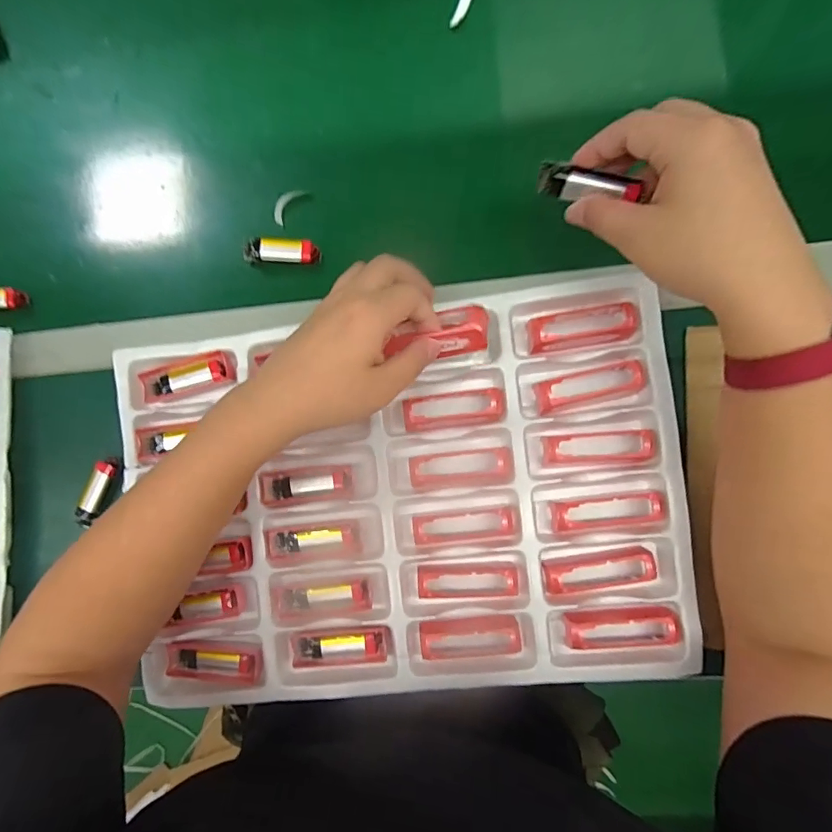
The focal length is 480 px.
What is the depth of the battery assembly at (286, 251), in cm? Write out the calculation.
Opposite edges: (243, 251), (320, 252)
Actual size ≈ 6.8 cm
Apparent size = √((320 − 243)² + (252 − 251)²) = 77 px
Depth = focal length × actual size ÷ apparent size = 480 × 6.8 ÷ 77 = 42.4 cm
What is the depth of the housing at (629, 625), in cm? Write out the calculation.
Opposite edges: (564, 631), (681, 624)
Actual size ≈ 9.0 cm
Apparent size = √((681 − 564)² + (631 − 624)²) = 117 px
Depth = focal length × actual size ÷ apparent size = 480 × 9.0 ÷ 117 = 36.9 cm
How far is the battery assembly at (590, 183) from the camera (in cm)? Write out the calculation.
Opposite edges: (538, 175), (645, 199)
Actual size ≈ 7.4 cm
Apparent size = √((645 − 538)² + (199 − 175)²) = 110 px
Depth = focal length × actual size ÷ apparent size = 480 × 7.4 ÷ 110 = 32.3 cm
